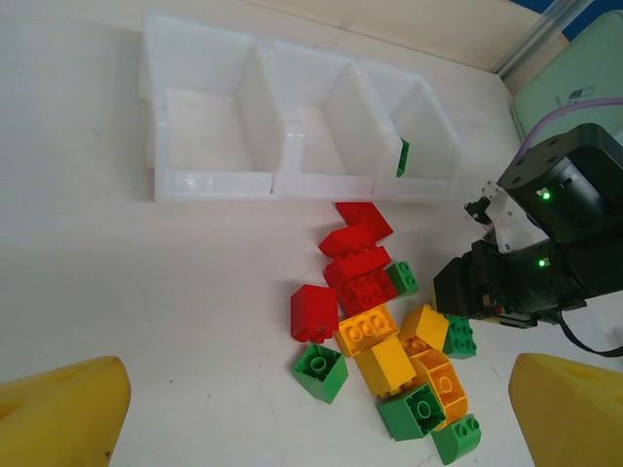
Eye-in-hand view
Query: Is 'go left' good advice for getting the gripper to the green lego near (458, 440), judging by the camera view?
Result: no
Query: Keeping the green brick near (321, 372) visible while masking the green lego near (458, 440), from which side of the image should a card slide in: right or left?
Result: right
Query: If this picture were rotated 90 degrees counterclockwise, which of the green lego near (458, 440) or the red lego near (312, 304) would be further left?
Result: the red lego
